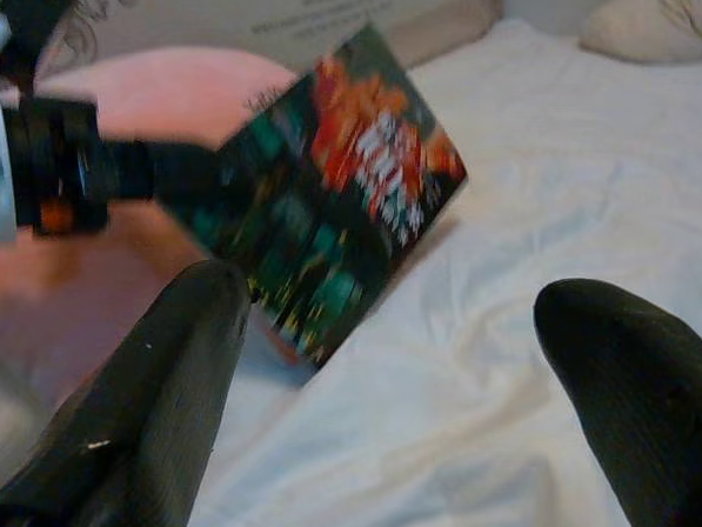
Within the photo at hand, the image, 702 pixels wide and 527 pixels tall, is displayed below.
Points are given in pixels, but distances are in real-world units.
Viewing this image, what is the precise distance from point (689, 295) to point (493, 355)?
0.18 meters

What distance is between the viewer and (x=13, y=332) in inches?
9.97

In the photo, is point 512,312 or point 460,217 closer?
point 512,312

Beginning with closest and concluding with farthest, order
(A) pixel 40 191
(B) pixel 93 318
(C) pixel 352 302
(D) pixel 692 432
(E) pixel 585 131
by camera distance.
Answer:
(D) pixel 692 432 < (A) pixel 40 191 < (B) pixel 93 318 < (C) pixel 352 302 < (E) pixel 585 131

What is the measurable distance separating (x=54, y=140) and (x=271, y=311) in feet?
0.48

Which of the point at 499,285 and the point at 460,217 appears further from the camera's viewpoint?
the point at 460,217

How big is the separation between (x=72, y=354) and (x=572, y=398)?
253mm

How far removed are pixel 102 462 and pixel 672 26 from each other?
3.572 ft

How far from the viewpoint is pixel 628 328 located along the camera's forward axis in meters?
0.07

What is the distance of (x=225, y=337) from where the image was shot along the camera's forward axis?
0.09m

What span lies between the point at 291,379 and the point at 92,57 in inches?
16.78

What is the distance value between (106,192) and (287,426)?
0.16 m

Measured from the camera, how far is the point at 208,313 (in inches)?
3.21

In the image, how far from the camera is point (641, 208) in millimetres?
463

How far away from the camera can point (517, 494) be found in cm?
23.3

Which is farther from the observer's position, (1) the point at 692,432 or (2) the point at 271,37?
(2) the point at 271,37

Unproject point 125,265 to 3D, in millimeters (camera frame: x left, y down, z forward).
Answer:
(133, 1, 284)

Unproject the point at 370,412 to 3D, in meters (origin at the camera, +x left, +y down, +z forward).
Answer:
(-0.012, 0.087, 0.283)

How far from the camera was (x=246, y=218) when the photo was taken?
0.947 feet

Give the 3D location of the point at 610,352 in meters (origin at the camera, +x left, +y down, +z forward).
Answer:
(-0.042, 0.014, 0.076)

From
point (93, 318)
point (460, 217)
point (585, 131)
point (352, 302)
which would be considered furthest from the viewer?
point (585, 131)

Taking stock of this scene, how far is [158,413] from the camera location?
2.41 inches

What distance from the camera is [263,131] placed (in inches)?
11.45
